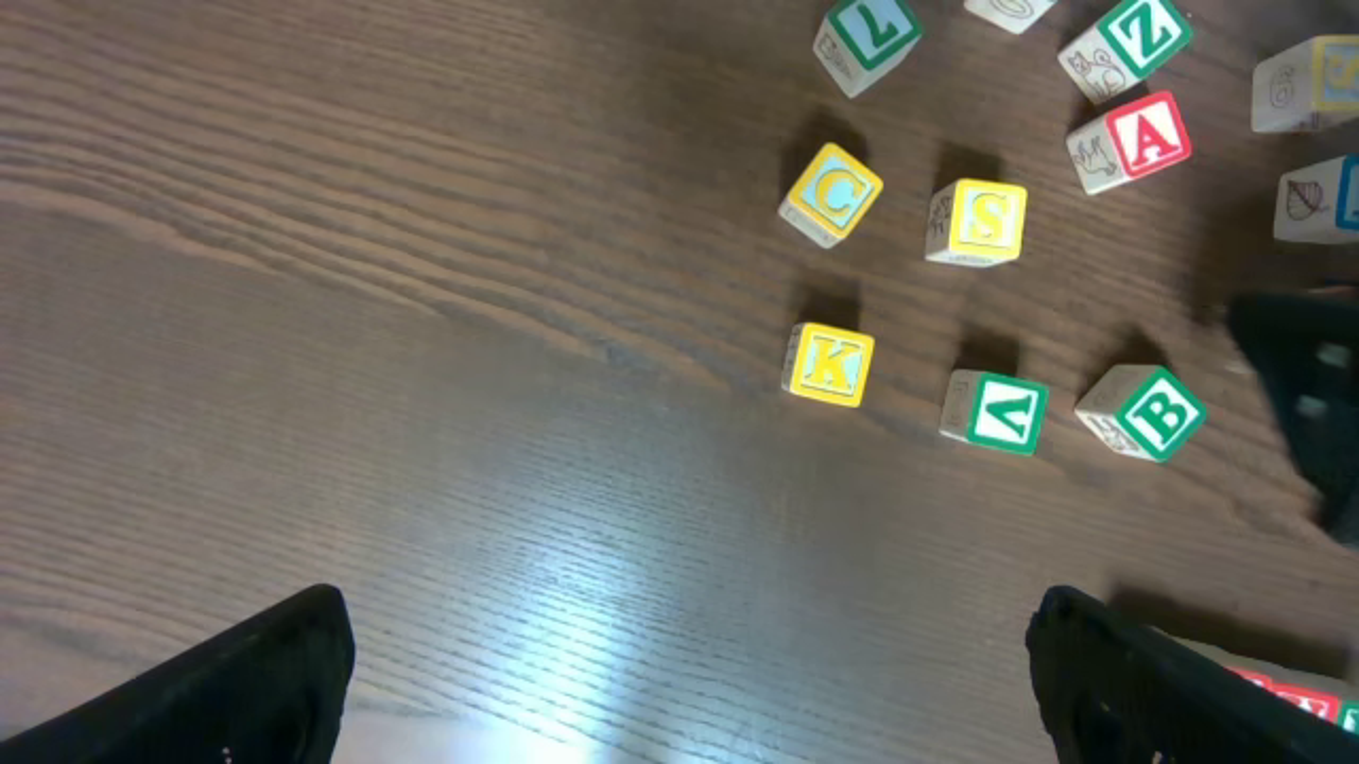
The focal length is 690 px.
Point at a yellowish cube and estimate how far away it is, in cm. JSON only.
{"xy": [829, 359], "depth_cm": 28.5}
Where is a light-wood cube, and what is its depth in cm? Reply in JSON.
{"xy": [1304, 96], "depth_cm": 28.5}
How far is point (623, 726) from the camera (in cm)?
32.4
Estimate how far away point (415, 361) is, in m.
0.316
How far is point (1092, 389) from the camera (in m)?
0.315
